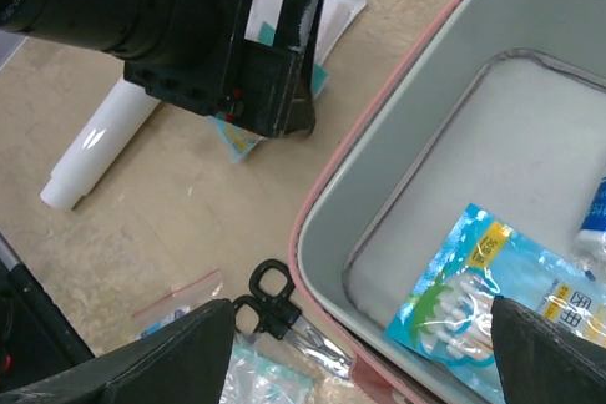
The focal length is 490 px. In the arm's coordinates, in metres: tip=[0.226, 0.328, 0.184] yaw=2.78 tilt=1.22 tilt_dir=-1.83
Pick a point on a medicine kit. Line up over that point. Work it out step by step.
Medicine kit: at (463, 180)
Going straight down, the gripper lands at: (434, 360)
Offset right in the image ~ 0.023 m
Offset up in the image ~ 0.115 m
Image right, in the arm's axes = (cos(yaw), sin(yaw)) = (cos(2.78), sin(2.78)) = (-0.935, 0.354)
Image up, in the arm's axes = (-sin(yaw), cos(yaw)) = (-0.354, -0.935)
Move = offset right * image right + offset up * image up = 0.023 * (-0.935, 0.354) + 0.115 * (-0.354, -0.935) = (-0.062, -0.099) m
Goal = tip + move = (0.226, 0.328) + (-0.062, -0.099) = (0.164, 0.229) m
Distance to move = sqrt((-0.062)**2 + (-0.099)**2) = 0.117 m
Already lined up (within 0.02 m)? 0.117 >= 0.02, so no
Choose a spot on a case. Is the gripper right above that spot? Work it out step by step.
Case: at (501, 115)
Going straight down, the gripper lands at: (434, 360)
Offset right in the image ~ 0.051 m
Offset up in the image ~ 0.157 m
Image right, in the arm's axes = (cos(yaw), sin(yaw)) = (cos(2.78), sin(2.78)) = (-0.935, 0.354)
Image up, in the arm's axes = (-sin(yaw), cos(yaw)) = (-0.354, -0.935)
Move = offset right * image right + offset up * image up = 0.051 * (-0.935, 0.354) + 0.157 * (-0.354, -0.935) = (-0.103, -0.129) m
Goal = tip + move = (0.226, 0.328) + (-0.103, -0.129) = (0.123, 0.199) m
Distance to move = sqrt((-0.103)**2 + (-0.129)**2) = 0.165 m
Lined up (within 0.02 m)? 0.165 >= 0.02, so no
